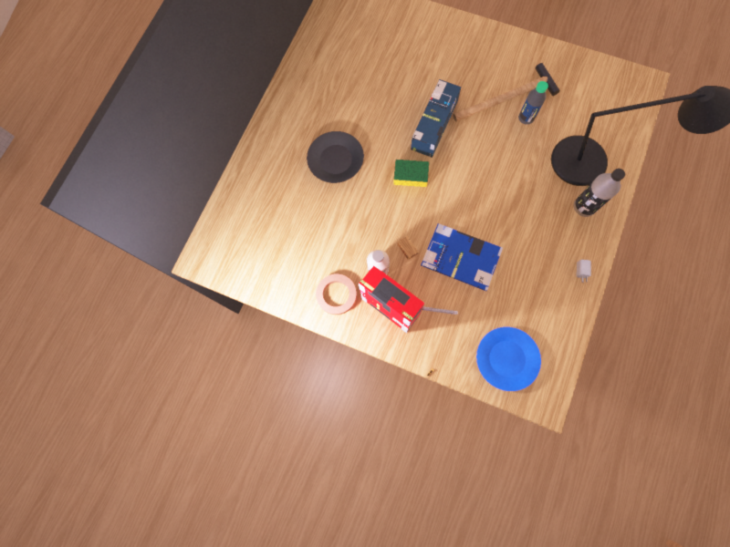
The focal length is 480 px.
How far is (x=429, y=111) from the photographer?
143.7 cm

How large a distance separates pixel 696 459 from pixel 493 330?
1227 millimetres

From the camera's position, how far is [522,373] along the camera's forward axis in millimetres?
1303

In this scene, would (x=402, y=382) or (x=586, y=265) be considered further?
(x=402, y=382)

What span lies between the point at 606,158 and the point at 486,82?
1.441ft

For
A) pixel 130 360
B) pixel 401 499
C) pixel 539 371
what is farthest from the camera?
pixel 130 360

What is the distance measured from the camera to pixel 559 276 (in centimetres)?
137.1

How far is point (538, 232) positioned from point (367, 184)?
530 mm

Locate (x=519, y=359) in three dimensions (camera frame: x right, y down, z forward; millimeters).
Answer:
(425, 237, 1314)

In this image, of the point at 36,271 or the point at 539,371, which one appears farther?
the point at 36,271

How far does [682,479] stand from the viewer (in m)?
1.854

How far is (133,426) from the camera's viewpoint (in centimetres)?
199.0

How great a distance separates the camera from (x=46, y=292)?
7.059 feet

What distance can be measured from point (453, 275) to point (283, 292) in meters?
0.496

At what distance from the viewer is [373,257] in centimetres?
126.8

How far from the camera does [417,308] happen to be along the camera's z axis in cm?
116.5

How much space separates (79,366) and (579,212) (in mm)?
2054

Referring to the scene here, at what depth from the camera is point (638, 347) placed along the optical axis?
1984 millimetres

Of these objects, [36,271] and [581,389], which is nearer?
[581,389]

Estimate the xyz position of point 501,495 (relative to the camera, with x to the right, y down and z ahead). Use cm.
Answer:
(53.2, 86.6, 186.6)

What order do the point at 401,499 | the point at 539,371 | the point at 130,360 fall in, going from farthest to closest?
the point at 130,360 → the point at 401,499 → the point at 539,371

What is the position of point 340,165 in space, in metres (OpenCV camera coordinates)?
(-0.075, -0.335, 1.482)

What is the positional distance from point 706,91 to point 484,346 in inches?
32.27
